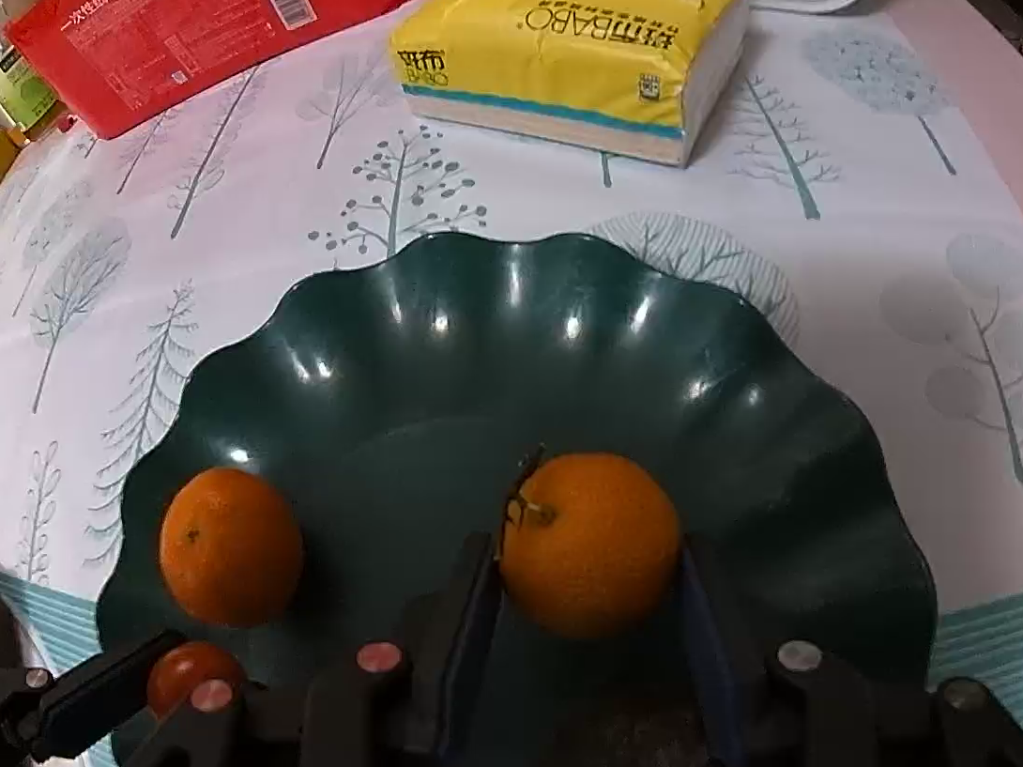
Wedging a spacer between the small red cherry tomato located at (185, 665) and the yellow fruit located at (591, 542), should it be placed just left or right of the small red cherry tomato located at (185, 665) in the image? right
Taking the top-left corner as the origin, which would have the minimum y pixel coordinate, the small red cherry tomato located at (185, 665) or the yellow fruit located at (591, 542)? the yellow fruit
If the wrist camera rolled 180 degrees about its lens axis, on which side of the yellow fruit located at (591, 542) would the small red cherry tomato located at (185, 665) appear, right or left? right
